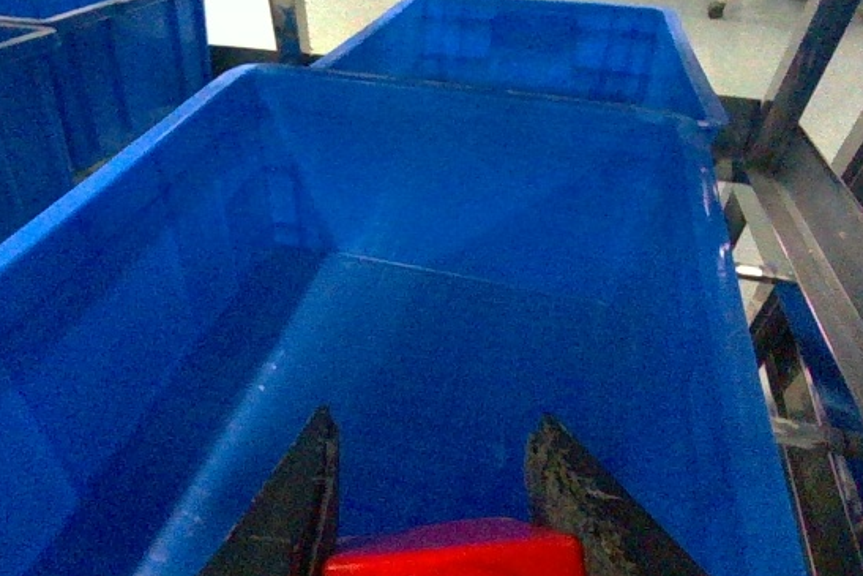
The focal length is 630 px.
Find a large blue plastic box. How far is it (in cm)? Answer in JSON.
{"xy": [590, 51], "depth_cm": 80.6}
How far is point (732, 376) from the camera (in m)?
0.24
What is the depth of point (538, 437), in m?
0.10
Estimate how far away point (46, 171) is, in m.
0.66
